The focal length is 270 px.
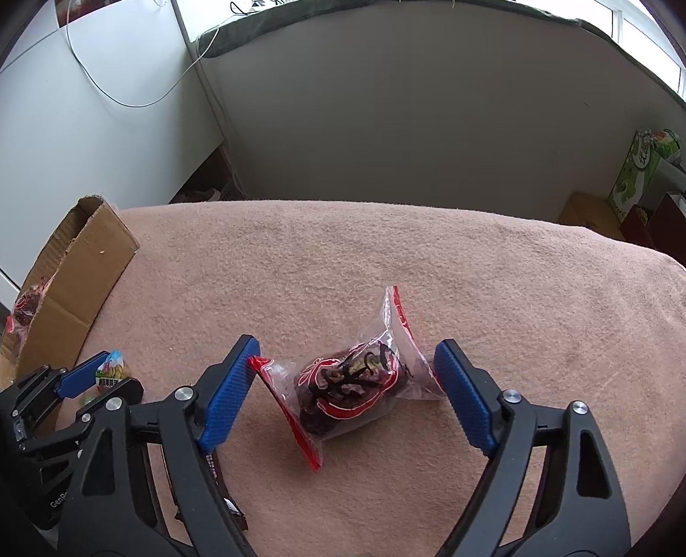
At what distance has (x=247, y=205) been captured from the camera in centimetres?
20.7

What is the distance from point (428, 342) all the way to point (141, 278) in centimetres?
22.7

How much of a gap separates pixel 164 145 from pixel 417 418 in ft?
2.17

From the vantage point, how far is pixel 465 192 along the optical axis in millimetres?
605

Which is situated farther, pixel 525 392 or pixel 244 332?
pixel 244 332

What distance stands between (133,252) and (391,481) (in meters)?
0.28

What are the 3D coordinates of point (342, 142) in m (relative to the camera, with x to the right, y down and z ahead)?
(-0.001, -0.322, 0.574)

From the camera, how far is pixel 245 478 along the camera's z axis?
0.321 feet

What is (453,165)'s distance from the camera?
0.55 meters

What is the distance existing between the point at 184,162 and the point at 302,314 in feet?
1.98

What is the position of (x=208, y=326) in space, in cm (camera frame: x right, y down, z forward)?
(-8.4, 3.0, 14.9)

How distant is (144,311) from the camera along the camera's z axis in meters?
0.16

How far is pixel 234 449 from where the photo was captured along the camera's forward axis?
10.7 cm

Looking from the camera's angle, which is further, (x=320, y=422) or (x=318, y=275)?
(x=318, y=275)

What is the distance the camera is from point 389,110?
0.48 metres

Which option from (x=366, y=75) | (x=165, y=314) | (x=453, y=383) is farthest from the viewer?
(x=366, y=75)

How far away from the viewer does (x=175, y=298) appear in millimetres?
165

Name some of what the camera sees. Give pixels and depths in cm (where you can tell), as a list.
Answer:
- pink blanket [386, 265]: 15.3 cm
- small egg packet [111, 371]
